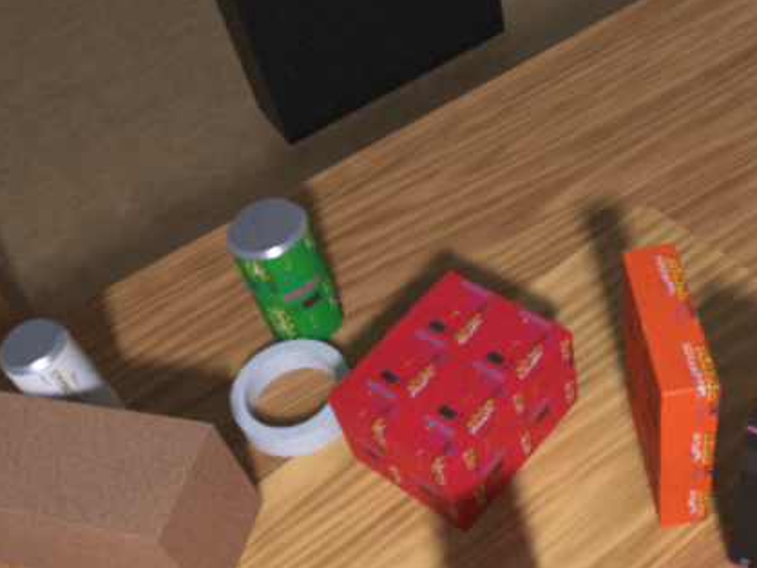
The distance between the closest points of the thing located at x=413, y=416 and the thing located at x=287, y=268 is 3.8 inches.
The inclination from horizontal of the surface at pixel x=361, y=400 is 0 deg.
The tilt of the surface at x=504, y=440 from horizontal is 90 deg.
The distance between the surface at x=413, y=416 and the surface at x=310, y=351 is 6.5 inches.
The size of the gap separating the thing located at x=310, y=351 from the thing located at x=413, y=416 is 1.0 inches.
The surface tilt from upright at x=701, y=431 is 0 deg.
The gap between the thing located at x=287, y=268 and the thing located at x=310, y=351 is 0.2 inches.
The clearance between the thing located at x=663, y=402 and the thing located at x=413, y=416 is 1.4 inches.
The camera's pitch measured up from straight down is 44 deg.
